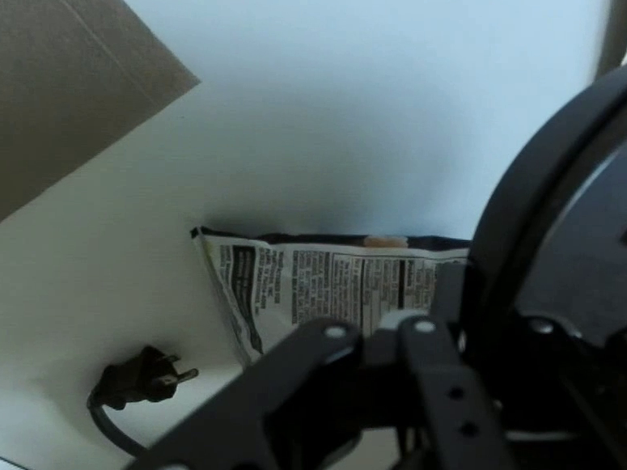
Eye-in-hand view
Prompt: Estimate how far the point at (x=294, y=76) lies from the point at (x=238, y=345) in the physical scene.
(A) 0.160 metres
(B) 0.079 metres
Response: A

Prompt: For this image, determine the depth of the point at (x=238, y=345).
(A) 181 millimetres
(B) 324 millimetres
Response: B

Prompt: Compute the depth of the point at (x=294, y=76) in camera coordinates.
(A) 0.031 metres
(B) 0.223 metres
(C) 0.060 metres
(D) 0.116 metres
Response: B

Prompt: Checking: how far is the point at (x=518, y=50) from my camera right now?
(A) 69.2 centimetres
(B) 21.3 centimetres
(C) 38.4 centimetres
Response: B

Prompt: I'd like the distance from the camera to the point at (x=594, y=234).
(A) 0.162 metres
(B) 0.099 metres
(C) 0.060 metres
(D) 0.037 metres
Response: A

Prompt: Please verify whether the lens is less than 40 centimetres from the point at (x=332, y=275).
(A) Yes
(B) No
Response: A

